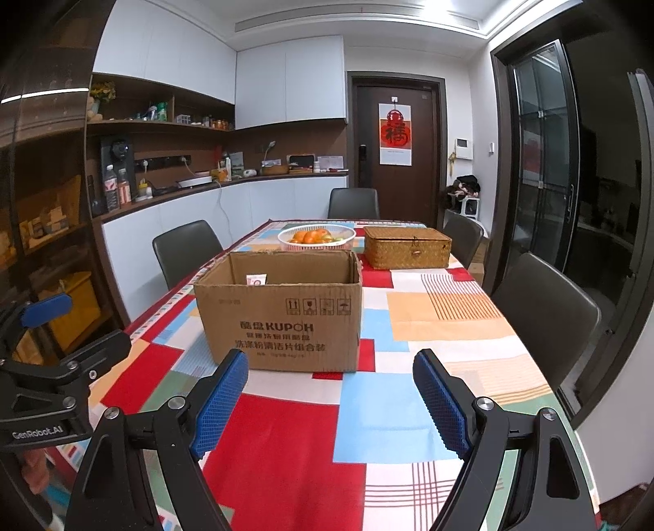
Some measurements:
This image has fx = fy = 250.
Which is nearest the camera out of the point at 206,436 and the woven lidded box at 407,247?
the point at 206,436
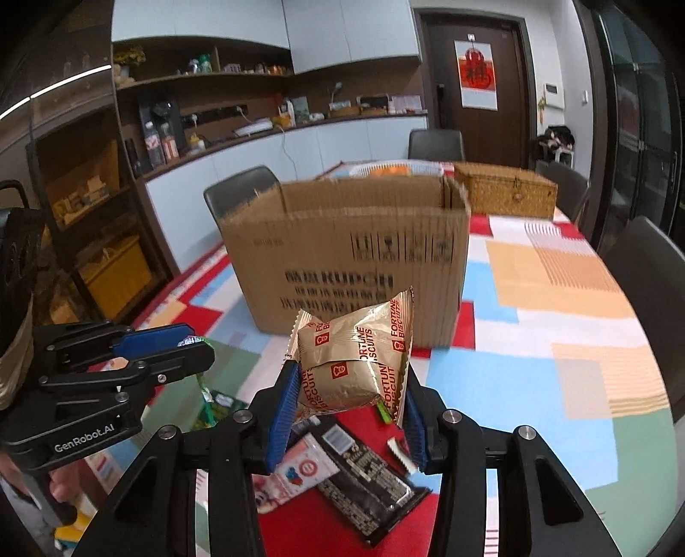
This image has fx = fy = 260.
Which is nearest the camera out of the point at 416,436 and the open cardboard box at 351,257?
the point at 416,436
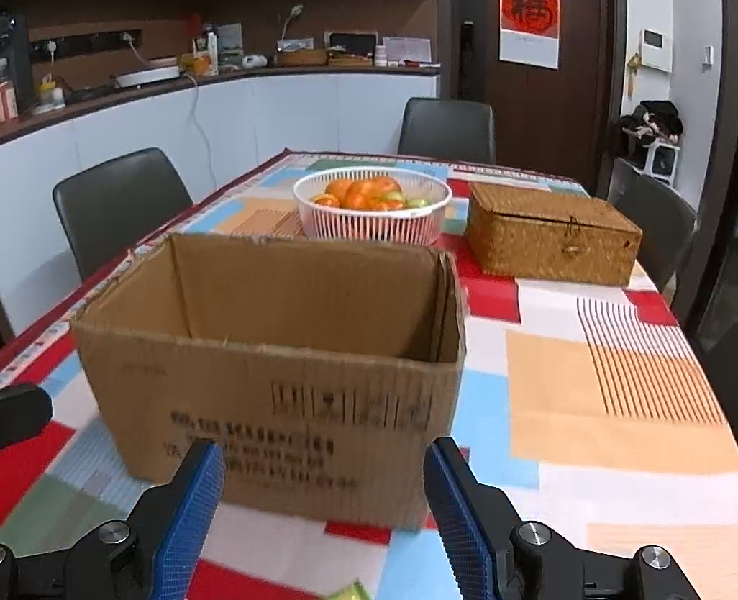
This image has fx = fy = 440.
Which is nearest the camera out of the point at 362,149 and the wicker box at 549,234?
the wicker box at 549,234
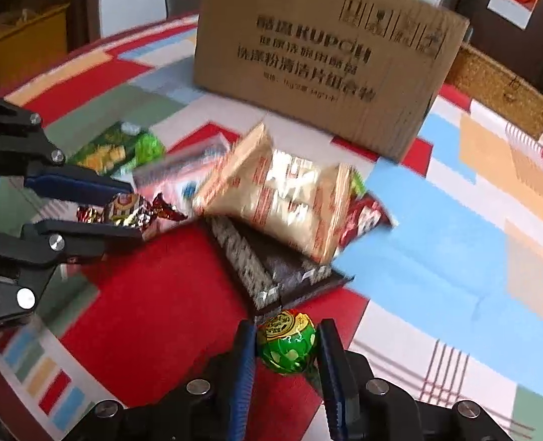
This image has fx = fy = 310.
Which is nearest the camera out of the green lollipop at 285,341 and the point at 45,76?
the green lollipop at 285,341
